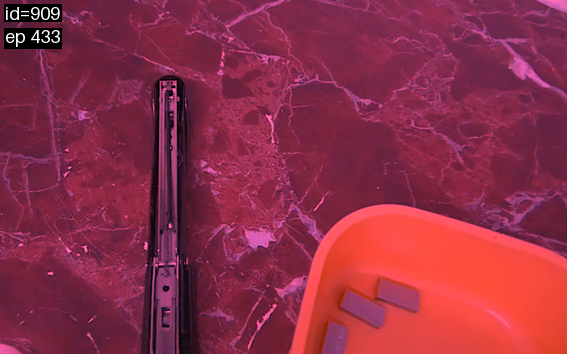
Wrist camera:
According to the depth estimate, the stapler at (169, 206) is twenty-six centimetres from the camera.
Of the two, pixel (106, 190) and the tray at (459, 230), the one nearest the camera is the tray at (459, 230).
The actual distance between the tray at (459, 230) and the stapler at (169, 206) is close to seventeen centimetres.
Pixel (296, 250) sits twenty-eight centimetres from the camera.
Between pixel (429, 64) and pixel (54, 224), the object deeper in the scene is pixel (429, 64).
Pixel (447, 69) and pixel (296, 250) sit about twenty-two centimetres from each other.
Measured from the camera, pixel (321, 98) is thirty-five centimetres away.
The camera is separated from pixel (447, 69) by thirty-eight centimetres.
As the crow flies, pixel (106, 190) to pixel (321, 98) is nineteen centimetres.
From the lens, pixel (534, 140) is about thirty-six centimetres away.
